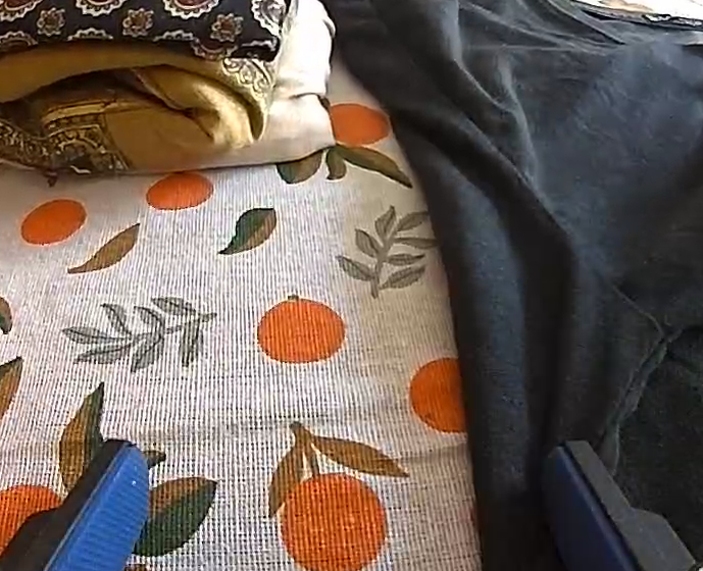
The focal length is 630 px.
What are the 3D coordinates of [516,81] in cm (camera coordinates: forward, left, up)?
(21.2, -5.9, 7.3)

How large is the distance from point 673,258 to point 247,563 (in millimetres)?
132

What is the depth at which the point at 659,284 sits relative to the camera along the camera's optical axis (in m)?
0.150

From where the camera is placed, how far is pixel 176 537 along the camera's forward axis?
0.342 ft

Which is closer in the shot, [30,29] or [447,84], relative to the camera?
[30,29]

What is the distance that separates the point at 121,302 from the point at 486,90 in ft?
0.445

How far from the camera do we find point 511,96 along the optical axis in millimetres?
204

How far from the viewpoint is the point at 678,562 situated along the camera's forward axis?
73 mm

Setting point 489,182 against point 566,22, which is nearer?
point 489,182

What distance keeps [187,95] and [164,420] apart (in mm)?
83

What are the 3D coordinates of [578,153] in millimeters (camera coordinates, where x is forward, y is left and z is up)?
(188, -72, 42)

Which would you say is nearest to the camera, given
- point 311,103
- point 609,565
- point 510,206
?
point 609,565

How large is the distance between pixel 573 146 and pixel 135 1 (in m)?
0.136

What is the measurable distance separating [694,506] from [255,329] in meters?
0.103

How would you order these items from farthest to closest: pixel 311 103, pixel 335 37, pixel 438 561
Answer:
pixel 335 37 → pixel 311 103 → pixel 438 561

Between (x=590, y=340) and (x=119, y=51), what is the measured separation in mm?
134

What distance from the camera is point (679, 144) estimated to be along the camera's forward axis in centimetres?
19.4

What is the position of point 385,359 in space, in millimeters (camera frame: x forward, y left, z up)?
(137, -7, -16)

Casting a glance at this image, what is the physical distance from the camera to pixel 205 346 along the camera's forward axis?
13.6cm

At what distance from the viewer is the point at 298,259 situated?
157 millimetres

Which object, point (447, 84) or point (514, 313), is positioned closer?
point (514, 313)

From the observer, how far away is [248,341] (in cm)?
13.8

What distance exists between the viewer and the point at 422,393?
5.15 inches
